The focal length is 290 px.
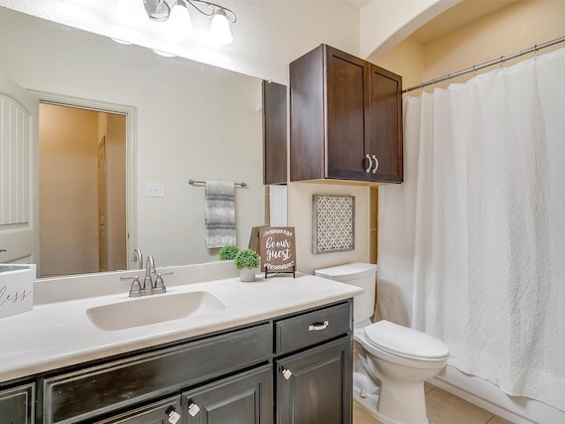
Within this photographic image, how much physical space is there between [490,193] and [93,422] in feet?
7.04

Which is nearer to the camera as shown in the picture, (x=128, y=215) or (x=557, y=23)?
(x=128, y=215)

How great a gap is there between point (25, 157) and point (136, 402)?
1.02m

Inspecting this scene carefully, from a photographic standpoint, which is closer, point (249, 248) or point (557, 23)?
point (249, 248)

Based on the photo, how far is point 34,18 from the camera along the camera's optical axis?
1124 millimetres

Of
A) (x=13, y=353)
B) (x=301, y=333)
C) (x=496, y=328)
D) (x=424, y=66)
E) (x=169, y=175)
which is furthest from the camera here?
(x=424, y=66)

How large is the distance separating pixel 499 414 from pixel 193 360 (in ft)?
6.48

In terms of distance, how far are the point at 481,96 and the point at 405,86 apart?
2.94ft

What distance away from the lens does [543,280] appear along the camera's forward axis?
1635mm

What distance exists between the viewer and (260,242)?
157 centimetres

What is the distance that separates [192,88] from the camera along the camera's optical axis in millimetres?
1505

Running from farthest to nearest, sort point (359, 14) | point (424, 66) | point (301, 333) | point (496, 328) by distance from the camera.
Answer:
1. point (424, 66)
2. point (359, 14)
3. point (496, 328)
4. point (301, 333)

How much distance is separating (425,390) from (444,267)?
2.89 ft

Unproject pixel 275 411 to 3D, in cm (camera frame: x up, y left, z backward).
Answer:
(-76, 3, -112)

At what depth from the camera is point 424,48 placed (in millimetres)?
2788

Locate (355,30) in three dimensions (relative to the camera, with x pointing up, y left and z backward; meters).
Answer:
(1.31, -0.52, -2.13)

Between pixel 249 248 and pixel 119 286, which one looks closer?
pixel 119 286

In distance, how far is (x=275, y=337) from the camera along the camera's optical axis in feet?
3.67

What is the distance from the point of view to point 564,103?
158 cm

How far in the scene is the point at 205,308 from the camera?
130 centimetres

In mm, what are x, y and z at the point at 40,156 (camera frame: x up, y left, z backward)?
(226, 988, -1150)

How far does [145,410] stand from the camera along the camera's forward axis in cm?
84

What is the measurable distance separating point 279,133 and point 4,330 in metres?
1.51
